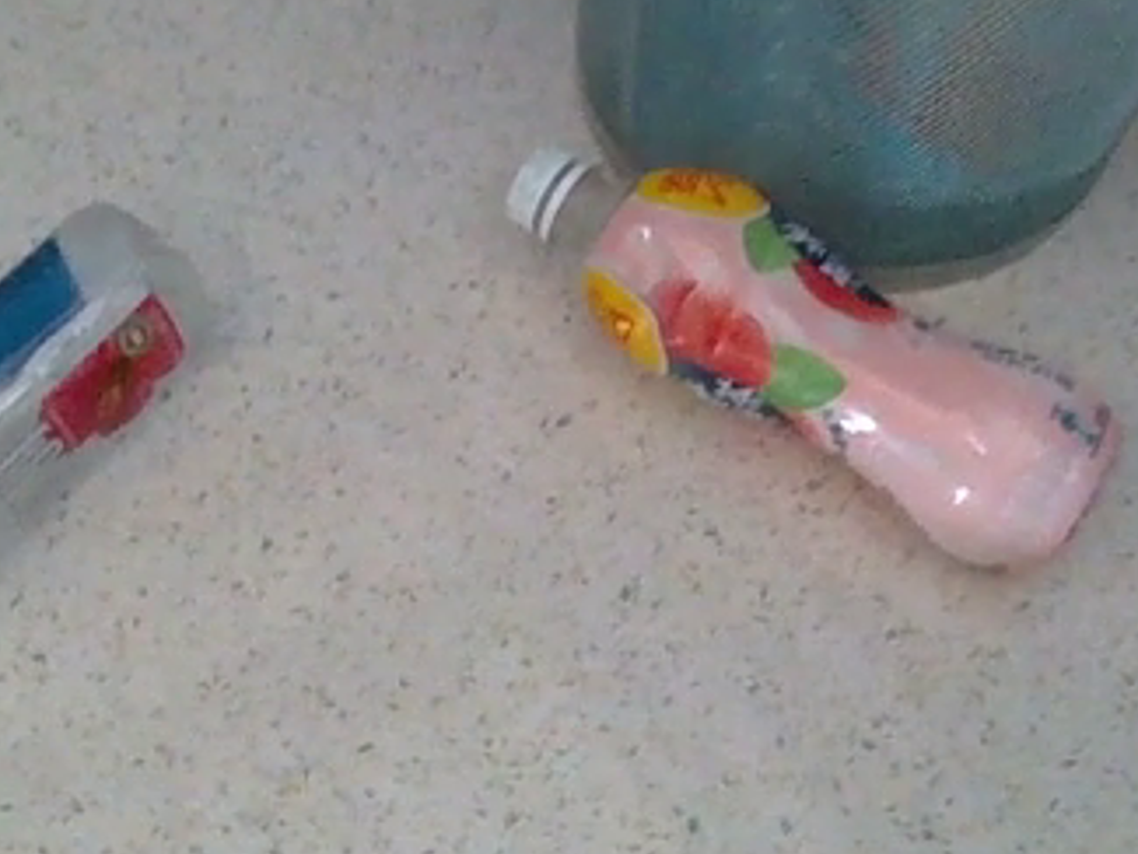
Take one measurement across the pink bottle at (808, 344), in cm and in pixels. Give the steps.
Physical size ~ 20.4 cm
Edges: (523, 171), (1083, 511)
Size in pixels = sqrt((1083 - 523)**2 + (511 - 171)**2) = 655 px
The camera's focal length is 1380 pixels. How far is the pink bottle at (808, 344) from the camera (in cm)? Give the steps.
Depth = focal length * physical size / size in pixels = 1380 * 20.4 / 655 = 43.0 cm
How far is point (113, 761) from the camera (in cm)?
39.3
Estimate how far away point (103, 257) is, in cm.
42.9
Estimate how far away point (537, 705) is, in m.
0.41
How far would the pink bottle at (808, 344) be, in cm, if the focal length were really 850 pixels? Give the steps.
Depth = focal length * physical size / size in pixels = 850 * 20.4 / 655 = 26.5 cm
